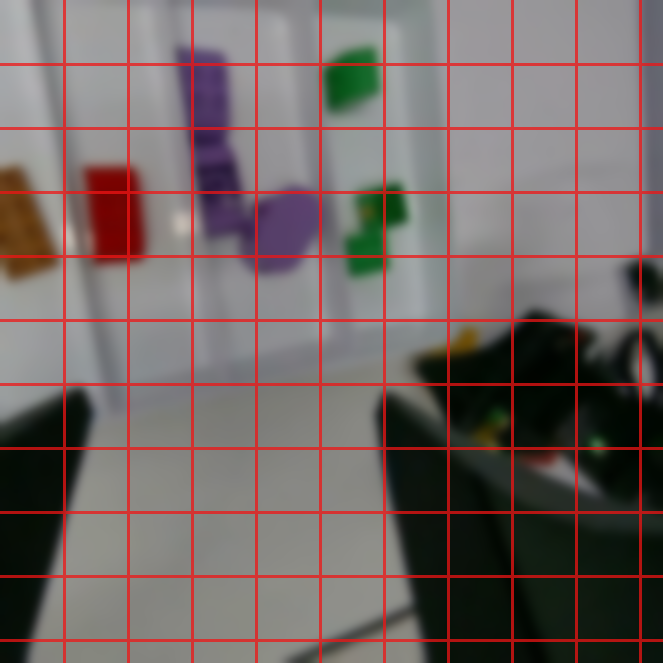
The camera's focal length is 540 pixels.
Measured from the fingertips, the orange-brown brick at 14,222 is 23.7 cm away.
